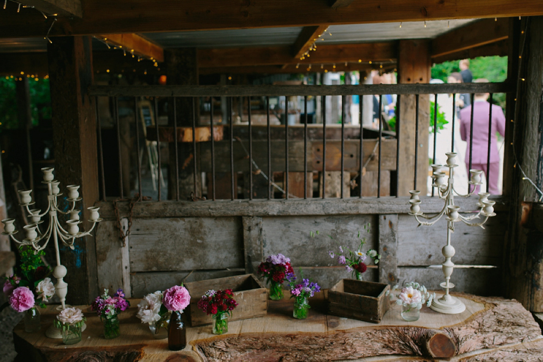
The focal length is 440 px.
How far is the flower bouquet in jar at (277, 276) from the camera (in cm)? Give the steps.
Edges: (277, 254), (277, 300)
Physical size ~ 29.7 cm
Size in pixels = 300 - 254 = 46 px
Distance = focal length * physical size / size in pixels = 440 * 29.7 / 46 = 284.1 cm
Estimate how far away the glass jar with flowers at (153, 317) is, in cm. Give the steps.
Edges: (156, 291), (156, 339)
Physical size ~ 26.6 cm
Size in pixels = 339 - 291 = 48 px
Distance = focal length * physical size / size in pixels = 440 * 26.6 / 48 = 243.8 cm
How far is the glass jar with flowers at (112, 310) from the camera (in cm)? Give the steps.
Edges: (107, 288), (107, 339)
Physical size ~ 28.7 cm
Size in pixels = 339 - 288 = 51 px
Distance = focal length * physical size / size in pixels = 440 * 28.7 / 51 = 247.6 cm
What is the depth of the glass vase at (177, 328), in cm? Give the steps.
Edges: (176, 311), (177, 350)
Physical size ~ 21.3 cm
Size in pixels = sqrt((177 - 176)**2 + (350 - 311)**2) = 39 px
Distance = focal length * physical size / size in pixels = 440 * 21.3 / 39 = 240.3 cm
